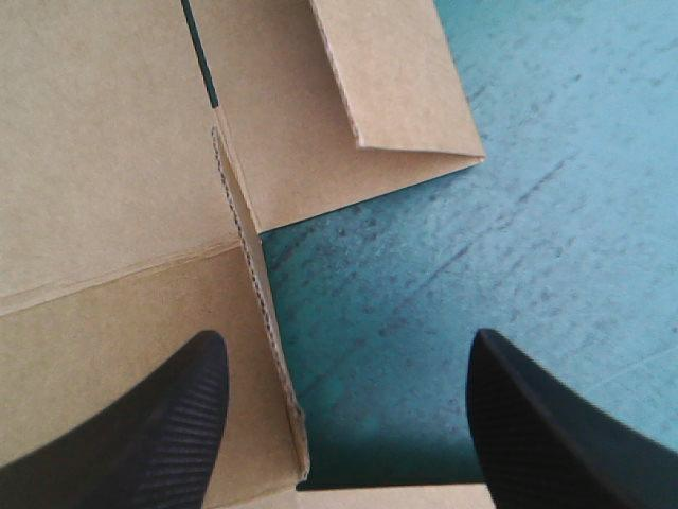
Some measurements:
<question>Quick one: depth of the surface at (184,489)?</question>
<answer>94 mm</answer>
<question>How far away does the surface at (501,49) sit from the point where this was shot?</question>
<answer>230 mm</answer>
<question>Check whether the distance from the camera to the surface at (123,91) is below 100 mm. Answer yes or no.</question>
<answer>no</answer>
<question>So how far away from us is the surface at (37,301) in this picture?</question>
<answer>229 mm</answer>
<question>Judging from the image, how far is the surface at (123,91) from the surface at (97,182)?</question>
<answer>43 mm</answer>
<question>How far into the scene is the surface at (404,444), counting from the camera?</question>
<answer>216 mm</answer>
